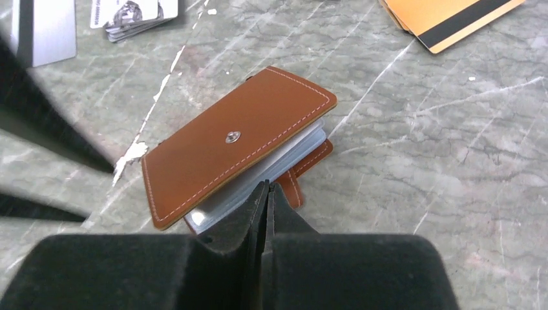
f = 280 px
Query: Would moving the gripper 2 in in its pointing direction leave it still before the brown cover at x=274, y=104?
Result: No
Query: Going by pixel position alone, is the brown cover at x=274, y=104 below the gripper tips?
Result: No
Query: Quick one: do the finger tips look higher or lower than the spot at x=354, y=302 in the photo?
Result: Higher
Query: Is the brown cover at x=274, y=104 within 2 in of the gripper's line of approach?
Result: Yes
